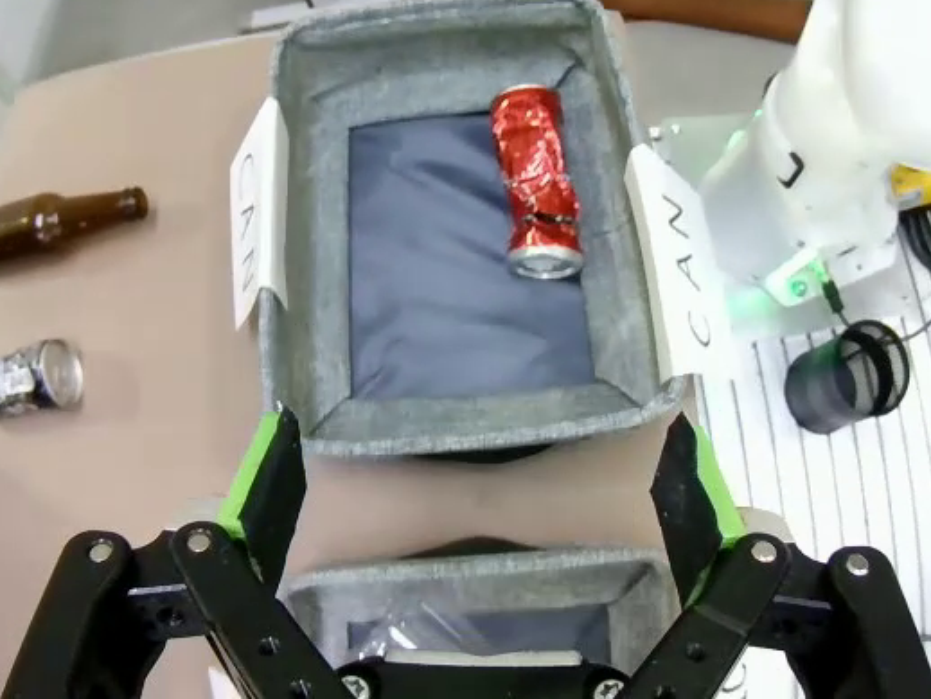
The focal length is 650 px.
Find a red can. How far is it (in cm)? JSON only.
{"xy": [536, 176], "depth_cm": 41.6}
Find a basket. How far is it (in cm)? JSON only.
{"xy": [452, 408], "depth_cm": 39.9}
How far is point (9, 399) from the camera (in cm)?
40.6
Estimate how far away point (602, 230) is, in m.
0.42
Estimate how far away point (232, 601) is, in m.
0.08
